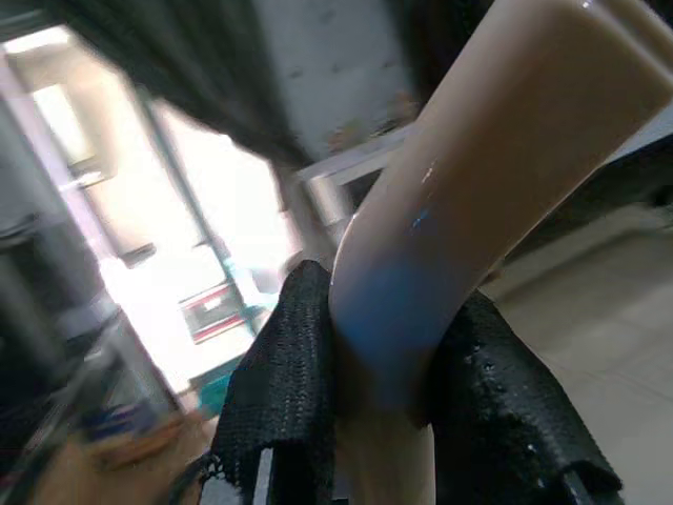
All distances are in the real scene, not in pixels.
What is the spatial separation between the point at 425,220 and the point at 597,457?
1.52 inches

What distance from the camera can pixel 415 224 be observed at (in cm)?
6.1

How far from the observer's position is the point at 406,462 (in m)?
0.08

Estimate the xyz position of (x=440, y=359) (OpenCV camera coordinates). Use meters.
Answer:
(0.017, 0.018, 0.069)

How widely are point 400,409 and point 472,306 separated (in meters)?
0.02

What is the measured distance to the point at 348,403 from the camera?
75mm

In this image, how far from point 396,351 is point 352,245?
18mm

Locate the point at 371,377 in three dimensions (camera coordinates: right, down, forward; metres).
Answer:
(0.006, 0.022, 0.071)

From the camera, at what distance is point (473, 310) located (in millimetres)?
70

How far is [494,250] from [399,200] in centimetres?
1.6

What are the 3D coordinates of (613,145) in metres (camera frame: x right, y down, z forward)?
(0.039, -0.014, 0.060)

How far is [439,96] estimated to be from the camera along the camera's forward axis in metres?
0.07

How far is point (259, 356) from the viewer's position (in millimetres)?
61

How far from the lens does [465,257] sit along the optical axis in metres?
0.06

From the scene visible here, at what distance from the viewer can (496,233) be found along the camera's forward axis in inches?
2.36

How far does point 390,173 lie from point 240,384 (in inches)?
1.53

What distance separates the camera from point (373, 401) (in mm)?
74
